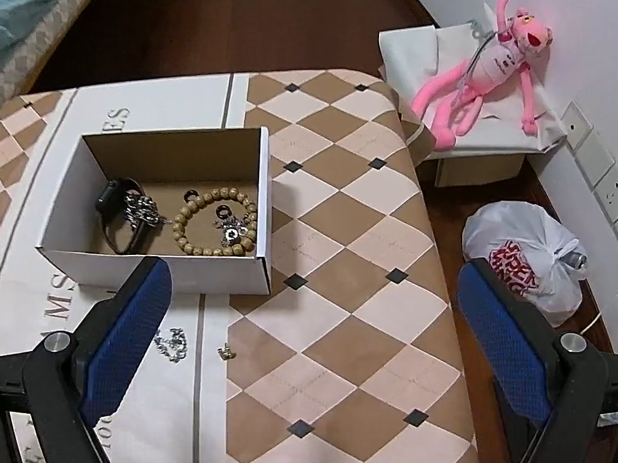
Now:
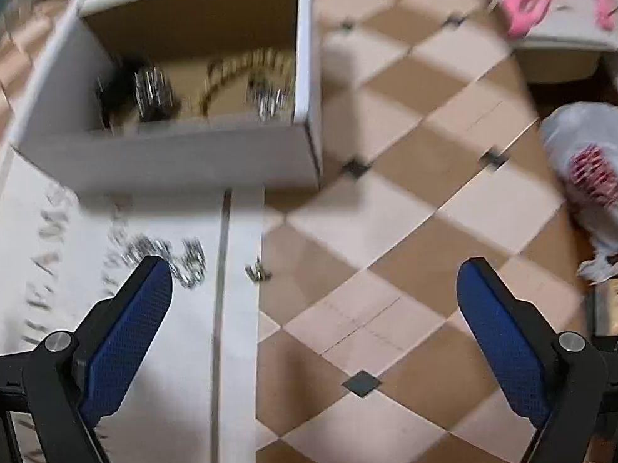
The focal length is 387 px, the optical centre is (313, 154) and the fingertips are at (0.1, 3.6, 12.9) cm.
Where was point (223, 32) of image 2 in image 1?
[198, 166]
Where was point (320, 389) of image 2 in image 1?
[271, 433]
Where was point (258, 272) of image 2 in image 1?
[226, 352]
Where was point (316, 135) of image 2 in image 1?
[268, 258]
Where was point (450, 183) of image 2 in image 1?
[364, 293]
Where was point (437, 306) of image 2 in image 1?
[350, 379]
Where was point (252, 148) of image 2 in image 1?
[221, 269]
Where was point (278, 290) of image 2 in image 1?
[240, 365]
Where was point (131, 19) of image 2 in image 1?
[124, 145]
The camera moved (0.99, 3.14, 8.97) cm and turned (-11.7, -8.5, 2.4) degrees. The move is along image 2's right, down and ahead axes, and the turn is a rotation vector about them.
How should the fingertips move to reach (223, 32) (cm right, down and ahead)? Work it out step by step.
Match in image 1: (198, 166)
Lens distortion: too large to triangulate
Depth by eye: about 26.4 cm
Right of the camera: about -6.5 cm
Down from the camera: about -8.9 cm
Offset = (right, down, depth) - fingertips = (-6.5, -8.9, 26.4) - (0.1, 3.6, 12.9) = (-6.6, -12.5, 13.5) cm
Is that point where the fingertips would close? no
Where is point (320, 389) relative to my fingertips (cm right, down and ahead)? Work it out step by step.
Match in image 1: (271, 433)
Lens distortion: too large to triangulate
Depth by eye: about 16.6 cm
Right of the camera: about 0.3 cm
Down from the camera: about 11.6 cm
Offset = (right, down, depth) - fingertips = (0.3, 11.6, 16.6) - (0.1, 3.6, 12.9) = (0.2, 8.0, 3.7) cm
Is that point where the fingertips would close? no
